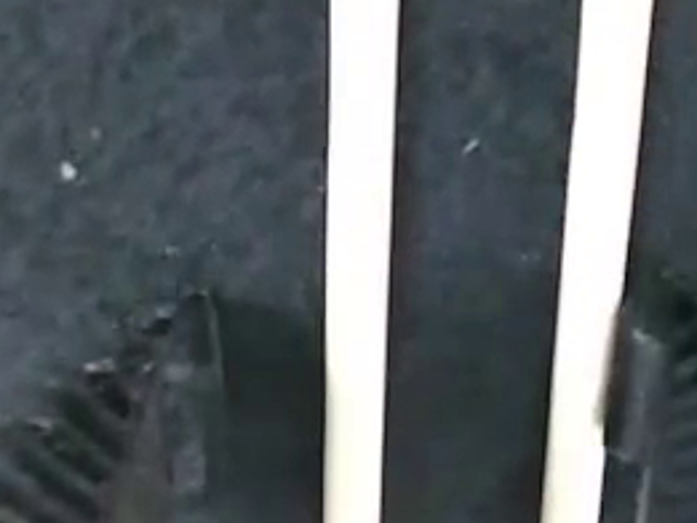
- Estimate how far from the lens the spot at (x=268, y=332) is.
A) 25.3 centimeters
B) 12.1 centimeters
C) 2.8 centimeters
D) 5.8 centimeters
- B
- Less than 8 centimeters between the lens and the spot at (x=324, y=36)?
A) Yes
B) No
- B
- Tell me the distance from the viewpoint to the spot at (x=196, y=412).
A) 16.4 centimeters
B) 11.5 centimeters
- B
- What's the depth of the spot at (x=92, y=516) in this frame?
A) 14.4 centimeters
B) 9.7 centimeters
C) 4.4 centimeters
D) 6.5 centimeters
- B
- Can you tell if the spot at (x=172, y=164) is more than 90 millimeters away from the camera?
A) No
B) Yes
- B
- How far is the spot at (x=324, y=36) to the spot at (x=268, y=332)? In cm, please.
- 3.1 centimeters
